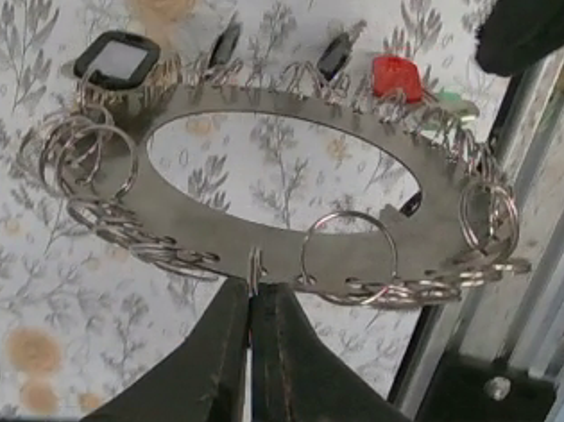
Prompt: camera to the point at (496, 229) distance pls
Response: About 18.4cm.

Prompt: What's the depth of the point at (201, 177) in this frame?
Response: It's 38.8cm away.

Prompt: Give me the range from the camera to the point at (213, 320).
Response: I'd say 11.2cm.

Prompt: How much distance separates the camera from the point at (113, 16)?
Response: I'd say 35.4cm.

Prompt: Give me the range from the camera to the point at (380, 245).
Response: I'd estimate 17.7cm.

